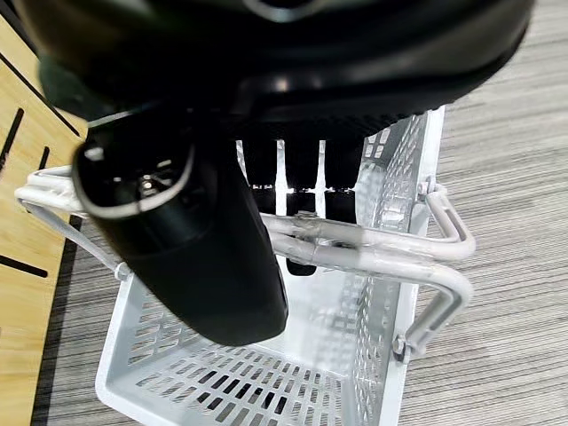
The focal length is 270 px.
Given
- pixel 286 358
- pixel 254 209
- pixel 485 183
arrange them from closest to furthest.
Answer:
pixel 254 209 < pixel 286 358 < pixel 485 183

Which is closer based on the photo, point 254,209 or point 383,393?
point 254,209

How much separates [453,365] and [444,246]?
22.95 inches

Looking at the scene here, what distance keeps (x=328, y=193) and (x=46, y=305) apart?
736 millimetres

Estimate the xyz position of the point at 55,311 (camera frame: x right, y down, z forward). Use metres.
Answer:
(-0.564, 0.225, 0.668)

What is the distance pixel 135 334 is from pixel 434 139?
325mm

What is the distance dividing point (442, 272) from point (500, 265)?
0.666 meters

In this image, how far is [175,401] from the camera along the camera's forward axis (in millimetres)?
258

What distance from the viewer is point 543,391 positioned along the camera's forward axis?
1.583ft

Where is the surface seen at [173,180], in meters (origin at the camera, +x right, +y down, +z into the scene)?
(-0.021, -0.008, 0.051)

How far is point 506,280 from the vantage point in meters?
0.578

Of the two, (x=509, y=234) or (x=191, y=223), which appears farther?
(x=509, y=234)

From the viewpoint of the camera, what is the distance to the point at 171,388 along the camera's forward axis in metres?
0.270

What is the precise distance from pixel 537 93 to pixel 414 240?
108.5cm

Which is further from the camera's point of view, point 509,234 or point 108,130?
point 509,234

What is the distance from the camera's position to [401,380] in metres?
0.187

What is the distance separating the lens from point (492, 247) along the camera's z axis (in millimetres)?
614

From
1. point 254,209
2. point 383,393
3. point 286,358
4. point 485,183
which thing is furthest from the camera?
point 485,183

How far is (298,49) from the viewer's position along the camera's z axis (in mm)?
44

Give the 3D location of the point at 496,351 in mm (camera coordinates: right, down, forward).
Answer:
(418, 255, 523)

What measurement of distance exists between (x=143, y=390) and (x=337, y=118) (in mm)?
298

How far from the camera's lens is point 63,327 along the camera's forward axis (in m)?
0.659

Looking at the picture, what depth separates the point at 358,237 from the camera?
0.089 meters
